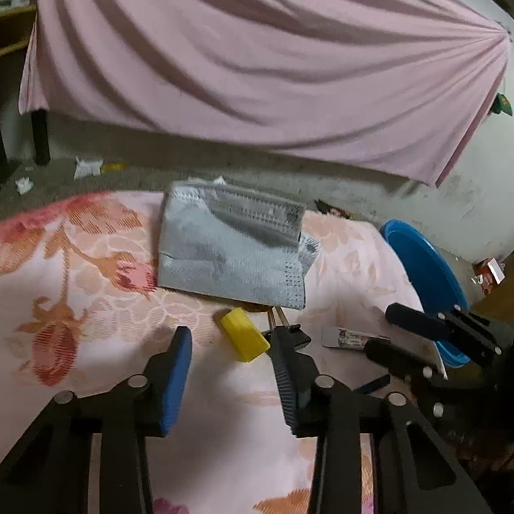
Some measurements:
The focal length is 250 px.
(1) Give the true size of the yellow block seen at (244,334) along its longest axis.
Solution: Approximately 0.028 metres.
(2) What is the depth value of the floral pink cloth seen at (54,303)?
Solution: Roughly 0.109 metres.
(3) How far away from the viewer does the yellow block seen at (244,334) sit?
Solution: Its depth is about 0.133 metres.
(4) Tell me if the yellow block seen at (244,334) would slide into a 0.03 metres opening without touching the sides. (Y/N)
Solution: Y
